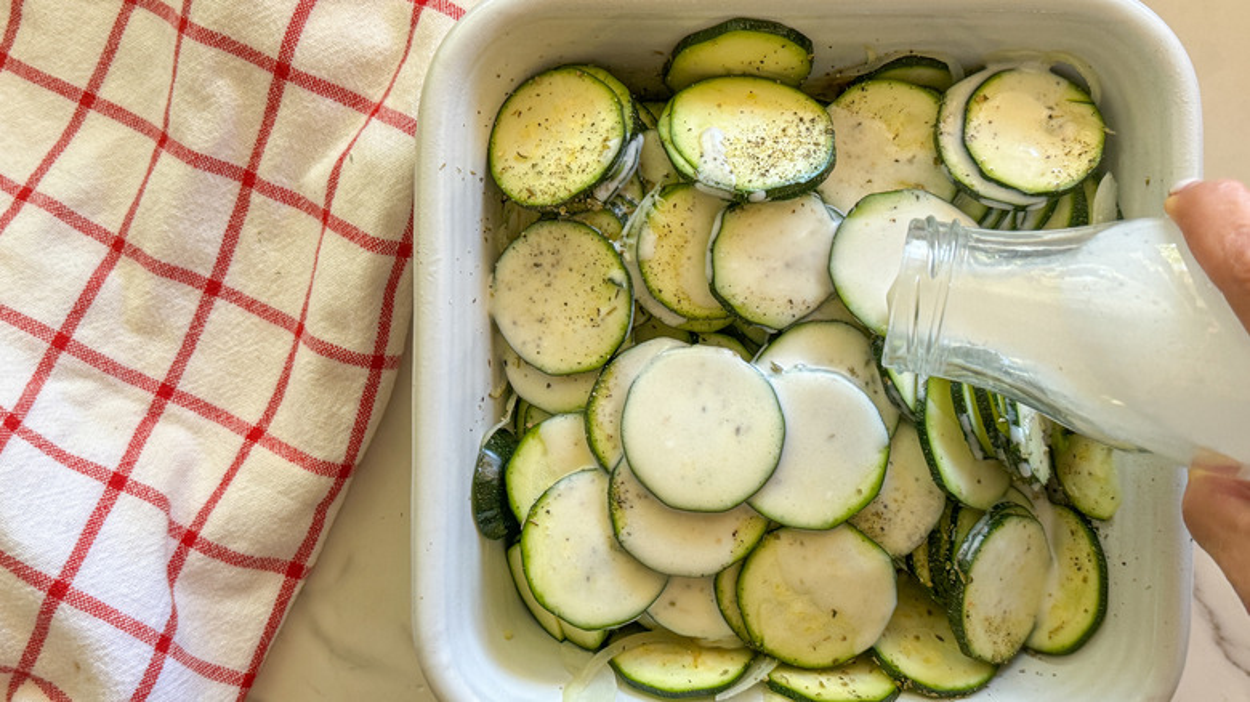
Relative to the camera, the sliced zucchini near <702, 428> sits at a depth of 0.44 metres.
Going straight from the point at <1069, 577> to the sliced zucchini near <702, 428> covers 0.11 metres.
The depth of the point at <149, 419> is 0.50 metres.
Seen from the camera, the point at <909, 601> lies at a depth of 0.46 metres.
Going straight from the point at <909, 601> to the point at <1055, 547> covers 0.04 metres.
